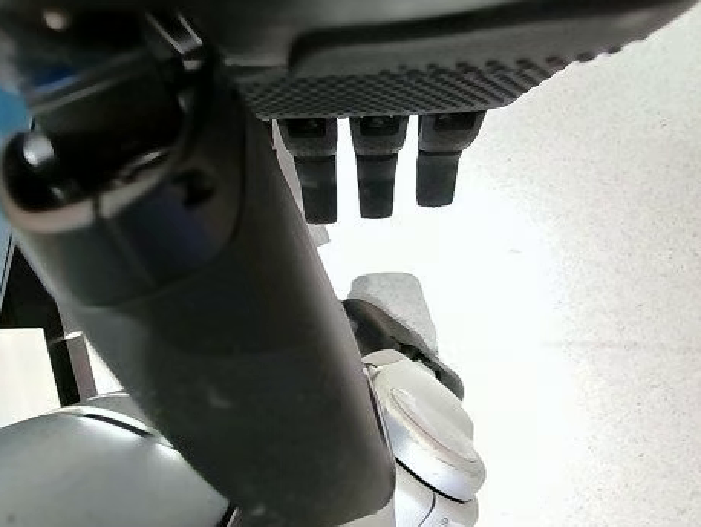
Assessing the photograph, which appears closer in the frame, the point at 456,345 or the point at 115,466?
the point at 115,466

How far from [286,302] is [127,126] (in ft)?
0.097

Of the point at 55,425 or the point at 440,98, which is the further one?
the point at 55,425

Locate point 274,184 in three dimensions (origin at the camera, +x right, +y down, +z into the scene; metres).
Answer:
(-0.010, -0.010, 0.063)

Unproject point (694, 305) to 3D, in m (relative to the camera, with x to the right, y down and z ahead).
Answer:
(0.446, 0.056, 0.609)

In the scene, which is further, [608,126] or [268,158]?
[608,126]

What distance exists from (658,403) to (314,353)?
68.3 cm

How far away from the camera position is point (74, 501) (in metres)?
0.102

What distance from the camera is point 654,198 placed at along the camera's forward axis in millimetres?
632

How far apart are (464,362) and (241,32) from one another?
24.62 inches

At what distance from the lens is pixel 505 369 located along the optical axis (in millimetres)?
626

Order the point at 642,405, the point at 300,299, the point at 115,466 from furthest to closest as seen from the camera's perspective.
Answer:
the point at 642,405
the point at 115,466
the point at 300,299

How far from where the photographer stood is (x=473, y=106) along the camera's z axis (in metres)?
0.083

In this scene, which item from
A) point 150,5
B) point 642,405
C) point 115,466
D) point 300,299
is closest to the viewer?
point 150,5

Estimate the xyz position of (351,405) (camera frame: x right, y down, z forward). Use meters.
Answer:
(0.000, 0.028, 0.090)

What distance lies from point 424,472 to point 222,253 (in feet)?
0.789

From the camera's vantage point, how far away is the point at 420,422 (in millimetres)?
277

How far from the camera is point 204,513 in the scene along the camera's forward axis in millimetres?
114

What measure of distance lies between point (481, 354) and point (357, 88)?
606 mm

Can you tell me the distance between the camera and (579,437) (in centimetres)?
60.4

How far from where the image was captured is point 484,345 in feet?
2.076

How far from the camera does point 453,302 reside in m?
0.644

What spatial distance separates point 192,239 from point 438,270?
2.014ft
